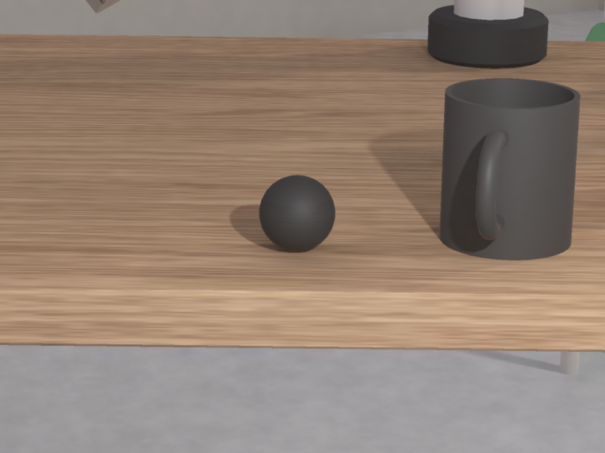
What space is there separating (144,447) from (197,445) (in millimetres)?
71

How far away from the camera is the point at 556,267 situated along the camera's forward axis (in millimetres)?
882

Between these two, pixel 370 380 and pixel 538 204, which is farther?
pixel 370 380

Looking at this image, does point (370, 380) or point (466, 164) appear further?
point (370, 380)

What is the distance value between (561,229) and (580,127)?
274 millimetres

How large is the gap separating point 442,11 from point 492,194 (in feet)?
1.776

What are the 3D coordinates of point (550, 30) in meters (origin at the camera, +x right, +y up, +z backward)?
(0.733, 0.580, -5.103)

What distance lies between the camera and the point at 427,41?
4.502 ft

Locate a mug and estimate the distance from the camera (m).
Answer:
(509, 167), 0.877 m

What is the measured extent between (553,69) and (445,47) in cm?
8.4

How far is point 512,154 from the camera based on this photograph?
2.870ft

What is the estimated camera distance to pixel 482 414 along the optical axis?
7.984ft

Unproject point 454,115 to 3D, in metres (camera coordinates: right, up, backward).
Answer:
(0.078, 0.057, -0.889)

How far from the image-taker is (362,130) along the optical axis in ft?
3.756

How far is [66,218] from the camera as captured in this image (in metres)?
0.951

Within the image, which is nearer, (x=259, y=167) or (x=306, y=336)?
(x=306, y=336)

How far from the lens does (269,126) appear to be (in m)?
1.151

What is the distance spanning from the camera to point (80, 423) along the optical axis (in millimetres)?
2390
